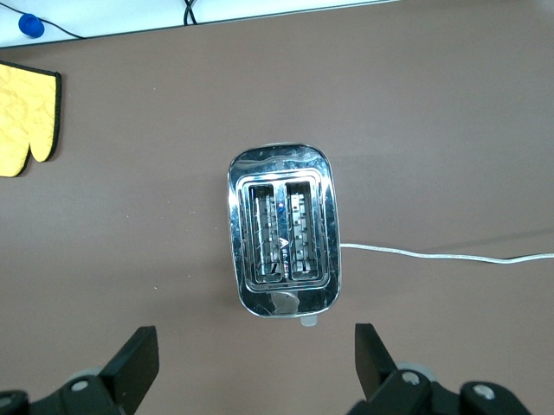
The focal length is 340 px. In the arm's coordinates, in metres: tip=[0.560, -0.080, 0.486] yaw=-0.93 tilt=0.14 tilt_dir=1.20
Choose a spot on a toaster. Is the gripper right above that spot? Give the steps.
Toaster: pixel (284, 233)
Going straight down, the gripper lands at: (286, 251)
Gap right in the picture ≈ -0.004 m
Gap up in the picture ≈ 0.025 m
Picture right, in the arm's axes = (cos(yaw), sin(yaw)) = (cos(-0.93), sin(-0.93)) = (0.598, -0.802)
Picture up, in the arm's axes = (-sin(yaw), cos(yaw)) = (0.802, 0.598)
Move = gap right * picture right + gap up * picture up = -0.004 * (0.598, -0.802) + 0.025 * (0.802, 0.598) = (0.018, 0.018) m
Goal = tip + move = (0.560, -0.080) + (0.018, 0.018) = (0.578, -0.062) m
Length of the move = sqrt(0.018^2 + 0.018^2) = 0.025 m
Lined up (within 0.02 m)? 0.025 >= 0.02, so no
